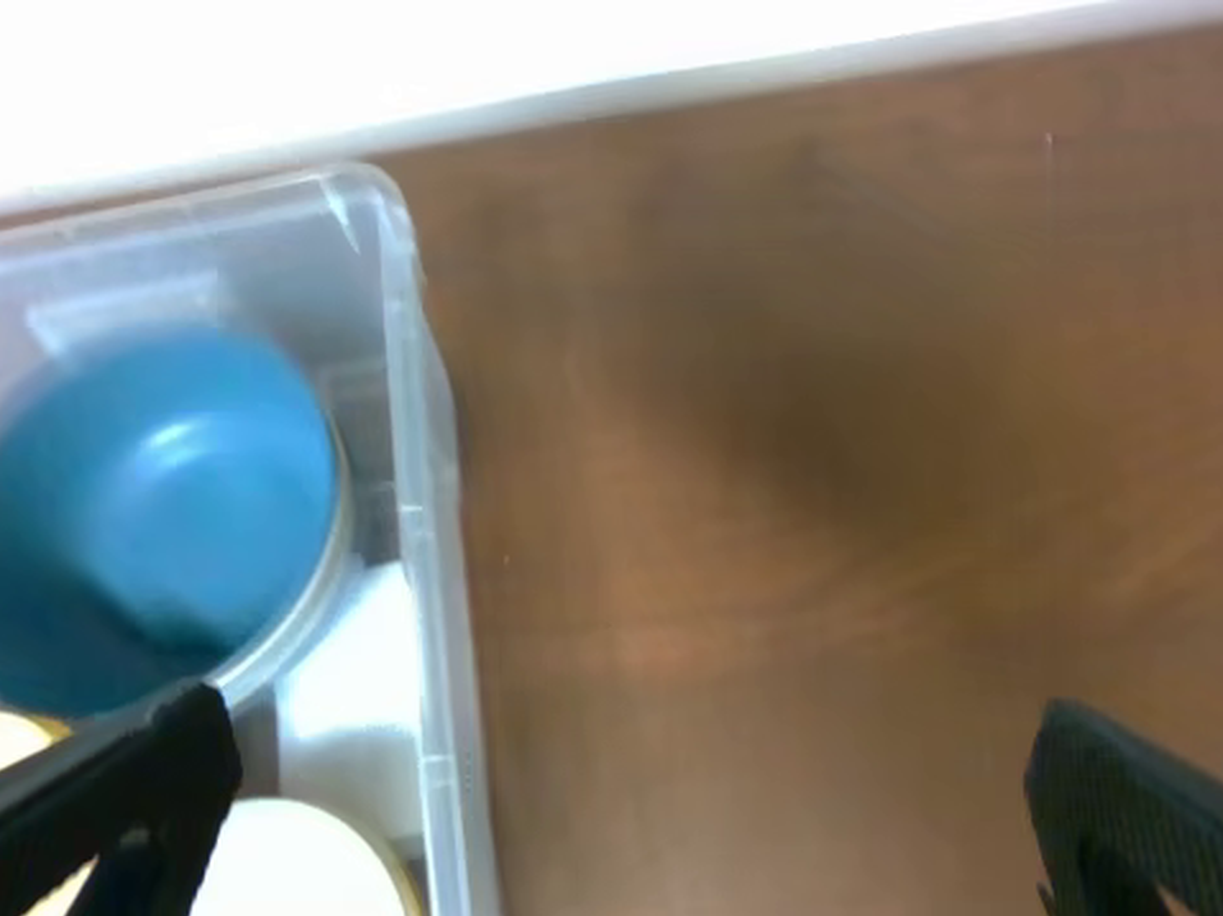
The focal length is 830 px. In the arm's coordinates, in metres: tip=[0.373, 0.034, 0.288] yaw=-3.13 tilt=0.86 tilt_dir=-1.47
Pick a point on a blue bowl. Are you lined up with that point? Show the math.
Blue bowl: at (134, 533)
Spot straight below the gripper: (693, 816)
Gap right in the image ≈ -0.257 m
Gap up in the image ≈ 0.119 m
Image right, in the arm's axes = (cos(yaw), sin(yaw)) = (cos(-3.13), sin(-3.13)) = (-1.000, -0.012)
Image up, in the arm's axes = (-sin(yaw), cos(yaw)) = (0.012, -1.000)
Move = gap right * image right + gap up * image up = -0.257 * (-1.000, -0.012) + 0.119 * (0.012, -1.000) = (0.258, -0.116) m
New position = tip + move = (0.373, 0.034) + (0.258, -0.116) = (0.631, -0.082) m
Distance to move = sqrt(0.258^2 + (-0.116)^2) = 0.283 m
Lined up (within 0.02 m)? 0.283 >= 0.02, so no
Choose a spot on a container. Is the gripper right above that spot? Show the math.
Container: at (277, 257)
Spot straight below the gripper: (693, 816)
Gap right in the image ≈ -0.164 m
Gap up in the image ≈ 0.213 m
Image right, in the arm's axes = (cos(yaw), sin(yaw)) = (cos(-3.13), sin(-3.13)) = (-1.000, -0.012)
Image up, in the arm's axes = (-sin(yaw), cos(yaw)) = (0.012, -1.000)
Move = gap right * image right + gap up * image up = -0.164 * (-1.000, -0.012) + 0.213 * (0.012, -1.000) = (0.167, -0.211) m
New position = tip + move = (0.373, 0.034) + (0.167, -0.211) = (0.540, -0.177) m
Distance to move = sqrt(0.167^2 + (-0.211)^2) = 0.269 m
Lined up (within 0.02 m)? 0.269 >= 0.02, so no
